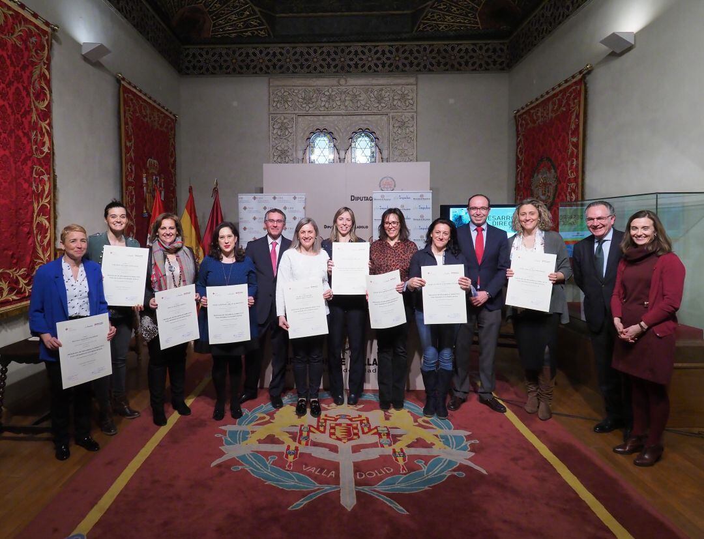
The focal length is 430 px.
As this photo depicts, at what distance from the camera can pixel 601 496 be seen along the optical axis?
2.39 meters

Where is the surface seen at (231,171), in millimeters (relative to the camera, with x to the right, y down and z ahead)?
(-2131, -1723, 7613)

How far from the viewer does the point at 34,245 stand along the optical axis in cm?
379

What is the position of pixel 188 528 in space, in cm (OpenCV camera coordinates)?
(-81, 128, 212)

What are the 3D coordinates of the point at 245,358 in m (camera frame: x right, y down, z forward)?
(-0.90, 0.76, 3.66)

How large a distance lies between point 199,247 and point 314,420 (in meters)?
4.27

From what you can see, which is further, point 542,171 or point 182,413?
point 542,171

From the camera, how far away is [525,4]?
6.43 m

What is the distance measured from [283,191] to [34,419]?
393 cm

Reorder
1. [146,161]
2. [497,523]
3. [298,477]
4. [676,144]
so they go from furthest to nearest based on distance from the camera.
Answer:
[146,161] → [676,144] → [298,477] → [497,523]

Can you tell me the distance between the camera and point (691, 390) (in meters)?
3.17

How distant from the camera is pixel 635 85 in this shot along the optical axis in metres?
4.41

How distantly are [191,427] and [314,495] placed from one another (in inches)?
51.5

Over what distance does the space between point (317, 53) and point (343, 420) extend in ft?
21.0

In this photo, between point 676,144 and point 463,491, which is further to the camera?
point 676,144

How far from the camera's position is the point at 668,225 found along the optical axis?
3.38 metres

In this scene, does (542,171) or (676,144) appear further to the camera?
(542,171)

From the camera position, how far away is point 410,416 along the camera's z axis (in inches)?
135

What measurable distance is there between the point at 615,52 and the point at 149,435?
5.81 meters

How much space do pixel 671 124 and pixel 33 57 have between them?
575cm

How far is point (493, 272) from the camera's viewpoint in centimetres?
338

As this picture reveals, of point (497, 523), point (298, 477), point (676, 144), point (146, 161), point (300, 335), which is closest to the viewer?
point (497, 523)

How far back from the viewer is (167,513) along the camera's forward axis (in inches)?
88.4
